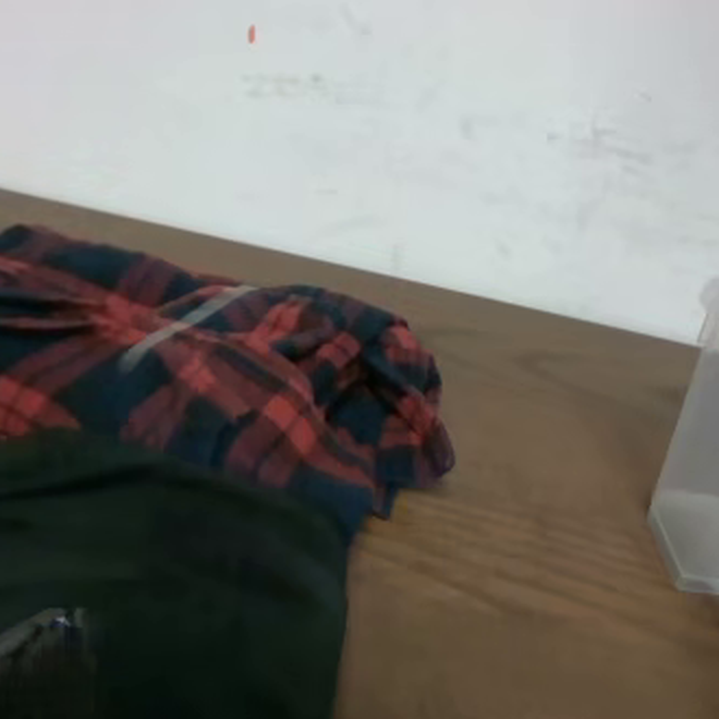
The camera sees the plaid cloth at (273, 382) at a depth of 319 mm.
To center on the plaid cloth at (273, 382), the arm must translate left.
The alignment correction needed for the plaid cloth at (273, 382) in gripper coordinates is 62 mm to the left and 64 mm down.
